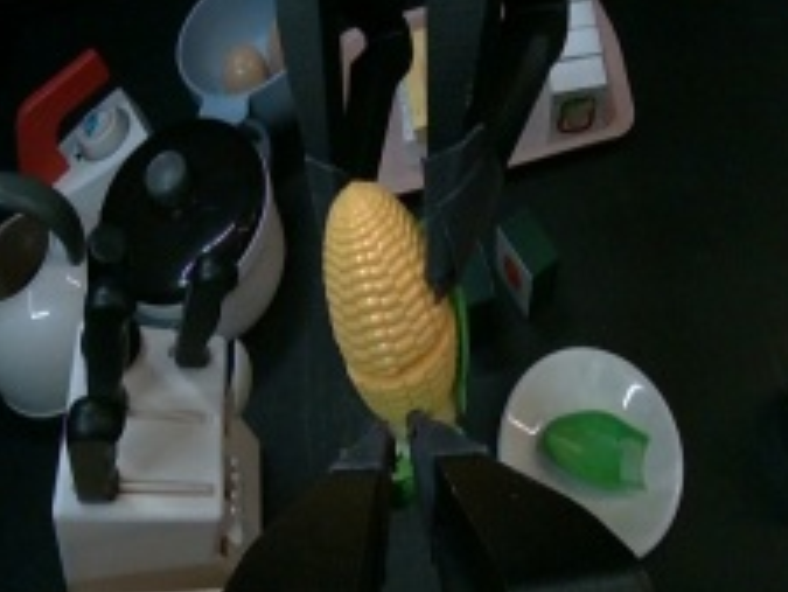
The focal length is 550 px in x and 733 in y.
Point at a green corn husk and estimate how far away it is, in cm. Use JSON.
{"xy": [600, 450], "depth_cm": 30.3}
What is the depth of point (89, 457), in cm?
18.1
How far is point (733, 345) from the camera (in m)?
0.327
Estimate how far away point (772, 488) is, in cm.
29.6
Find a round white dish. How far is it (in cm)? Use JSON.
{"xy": [572, 380], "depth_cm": 32.7}
